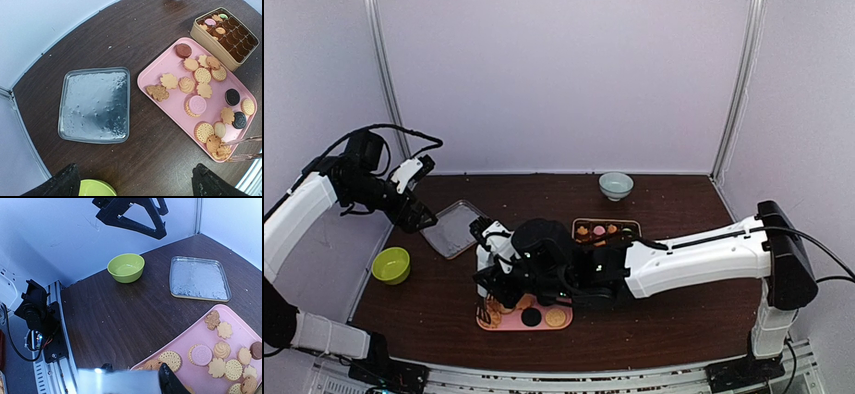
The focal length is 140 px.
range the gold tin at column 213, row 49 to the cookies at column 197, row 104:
17.3 centimetres
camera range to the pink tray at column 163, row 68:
34.1 centimetres
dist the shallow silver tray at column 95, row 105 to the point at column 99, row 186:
19.5 centimetres
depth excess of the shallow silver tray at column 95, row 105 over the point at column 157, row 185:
5.6 centimetres
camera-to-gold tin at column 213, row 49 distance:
32.3 centimetres
